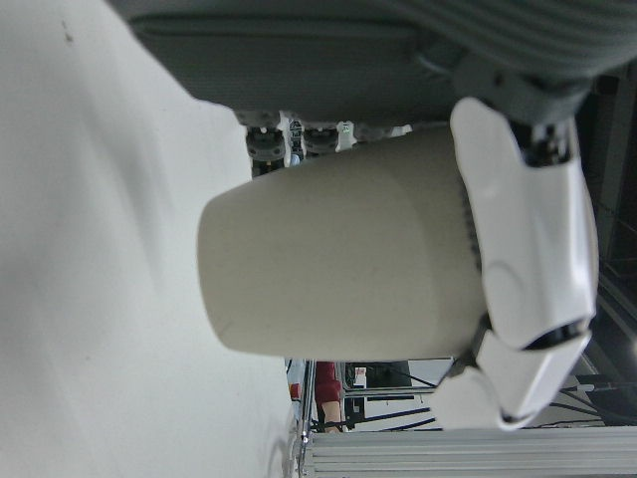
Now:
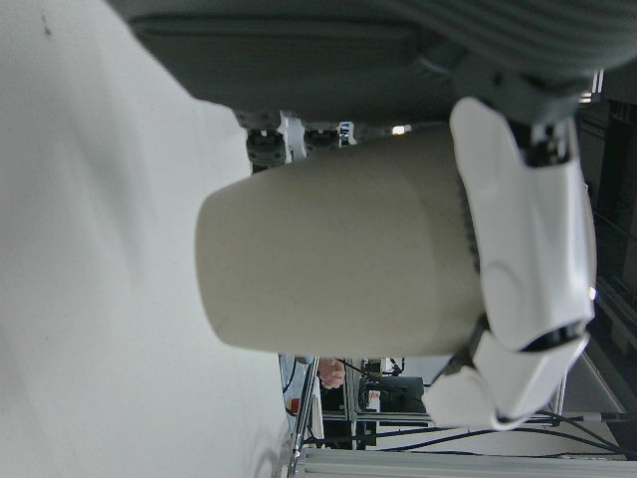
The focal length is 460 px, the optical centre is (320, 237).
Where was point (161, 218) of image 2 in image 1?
[178, 221]
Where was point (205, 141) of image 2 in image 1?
[211, 137]
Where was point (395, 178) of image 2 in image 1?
moved
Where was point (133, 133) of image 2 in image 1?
[149, 137]
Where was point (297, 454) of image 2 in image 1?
[305, 440]
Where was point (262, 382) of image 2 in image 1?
[270, 374]
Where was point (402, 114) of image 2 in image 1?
on the gripper
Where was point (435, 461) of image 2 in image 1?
[439, 438]
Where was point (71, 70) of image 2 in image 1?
[90, 75]
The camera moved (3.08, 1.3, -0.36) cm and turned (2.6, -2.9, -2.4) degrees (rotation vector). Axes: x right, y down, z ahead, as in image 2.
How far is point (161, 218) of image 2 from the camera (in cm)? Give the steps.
In image 1: (178, 221)
Lens distortion: small
With the camera's turn undone = (178, 221) rotated by (-2.6, 2.9, 2.4) degrees = (204, 237)
Disparity in x = 204 - 161 = 43 px
Pixels from centre = 204 - 320 = -116 px
Depth = (focal length × move right - pixels from centre × move ahead) / disparity = (460 × 3.08 - (-116) × (-0.36)) / 43 = (1416.8 - 41.76) / 43 = 1375.04 / 43 = 32.0 cm
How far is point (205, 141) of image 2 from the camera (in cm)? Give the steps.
In image 1: (211, 137)
Lens distortion: small
With the camera's turn undone = (211, 137) rotated by (-2.6, 2.9, 2.4) degrees = (240, 156)
Disparity in x = 240 - 205 = 35 px
Pixels from centre = 240 - 320 = -80 px
Depth = (focal length × move right - pixels from centre × move ahead) / disparity = (460 × 3.08 - (-80) × (-0.36)) / 35 = (1416.8 - 28.8) / 35 = 1388 / 35 = 39.7 cm
